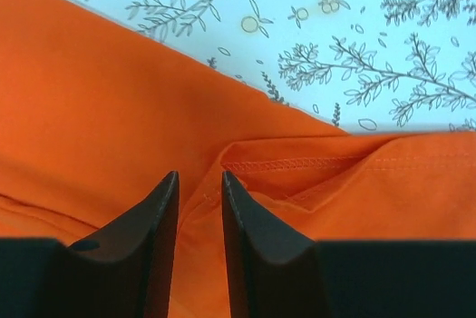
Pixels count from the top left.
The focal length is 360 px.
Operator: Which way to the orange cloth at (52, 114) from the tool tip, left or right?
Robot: To reach the orange cloth, the hand has to go left.
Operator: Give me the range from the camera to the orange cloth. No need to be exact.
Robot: Seen from the camera, the orange cloth lies at a depth of 192 millimetres.
